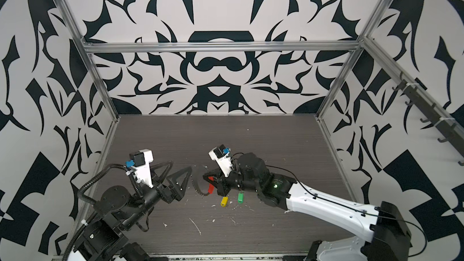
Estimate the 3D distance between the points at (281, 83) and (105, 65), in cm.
87.8
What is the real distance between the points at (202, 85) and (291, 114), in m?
0.555
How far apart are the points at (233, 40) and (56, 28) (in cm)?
69.0
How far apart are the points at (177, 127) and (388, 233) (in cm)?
102.0
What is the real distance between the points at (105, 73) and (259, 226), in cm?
98.9
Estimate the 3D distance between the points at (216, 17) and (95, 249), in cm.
87.4
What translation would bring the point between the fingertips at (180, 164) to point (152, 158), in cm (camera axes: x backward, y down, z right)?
7.9, -2.5, -5.8
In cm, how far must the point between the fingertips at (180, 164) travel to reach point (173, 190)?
10.5
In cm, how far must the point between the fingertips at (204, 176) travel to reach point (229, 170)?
11.1
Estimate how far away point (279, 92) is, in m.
1.158
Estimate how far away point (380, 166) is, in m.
0.848
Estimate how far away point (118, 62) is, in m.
1.018
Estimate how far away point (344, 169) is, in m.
1.064
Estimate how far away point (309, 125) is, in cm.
123.6
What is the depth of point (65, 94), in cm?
85.8
